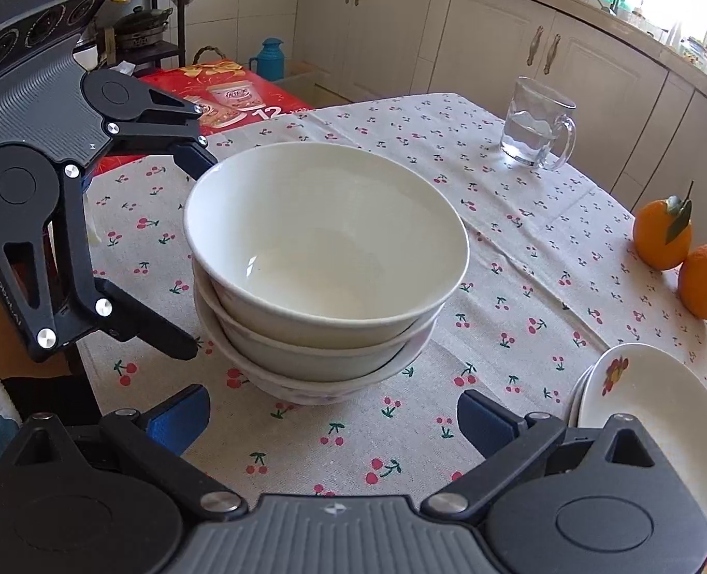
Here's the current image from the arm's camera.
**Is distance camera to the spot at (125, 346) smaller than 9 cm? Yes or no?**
no

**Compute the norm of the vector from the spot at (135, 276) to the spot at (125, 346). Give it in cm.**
approx. 5.5 cm

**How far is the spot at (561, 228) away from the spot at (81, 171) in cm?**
approx. 39.2 cm

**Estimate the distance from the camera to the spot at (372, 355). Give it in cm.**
approx. 13.7 cm

